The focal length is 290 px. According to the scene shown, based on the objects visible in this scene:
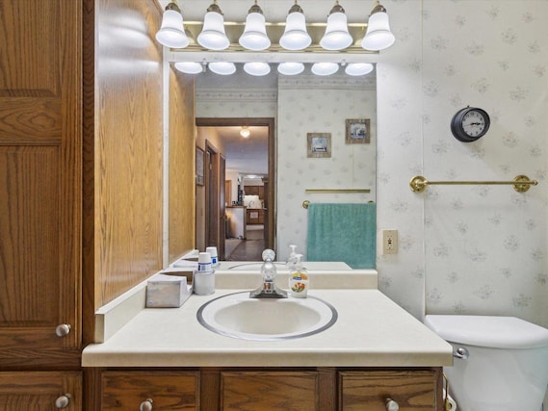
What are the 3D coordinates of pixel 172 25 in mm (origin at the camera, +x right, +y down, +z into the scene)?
(-410, -728, 1165)

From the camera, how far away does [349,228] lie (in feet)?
4.46

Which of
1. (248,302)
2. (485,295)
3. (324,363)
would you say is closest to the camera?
(324,363)

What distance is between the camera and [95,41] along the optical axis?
79 centimetres

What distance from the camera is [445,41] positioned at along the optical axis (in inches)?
52.4

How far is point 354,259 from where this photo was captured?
1354mm

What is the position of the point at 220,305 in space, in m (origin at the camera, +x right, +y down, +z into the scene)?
(-0.20, 0.38, 1.08)

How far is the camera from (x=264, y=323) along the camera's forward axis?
112 centimetres

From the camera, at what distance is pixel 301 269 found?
1.17 m

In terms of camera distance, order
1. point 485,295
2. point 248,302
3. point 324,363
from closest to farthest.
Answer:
1. point 324,363
2. point 248,302
3. point 485,295

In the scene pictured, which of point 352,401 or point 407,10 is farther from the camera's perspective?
point 407,10

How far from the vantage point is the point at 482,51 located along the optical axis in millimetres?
1332

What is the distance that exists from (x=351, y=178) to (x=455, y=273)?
25.1 inches

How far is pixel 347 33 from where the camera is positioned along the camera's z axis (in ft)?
4.02

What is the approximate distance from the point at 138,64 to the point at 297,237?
0.96 meters

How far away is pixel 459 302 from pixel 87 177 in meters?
1.55

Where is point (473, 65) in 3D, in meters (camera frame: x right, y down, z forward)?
(0.90, -0.63, 1.33)

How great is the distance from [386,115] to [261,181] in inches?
25.6

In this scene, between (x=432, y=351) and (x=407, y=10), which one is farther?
(x=407, y=10)

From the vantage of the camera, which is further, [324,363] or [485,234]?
[485,234]

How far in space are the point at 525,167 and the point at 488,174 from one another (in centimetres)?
17

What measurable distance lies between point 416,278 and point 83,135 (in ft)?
4.57

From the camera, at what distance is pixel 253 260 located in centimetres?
140
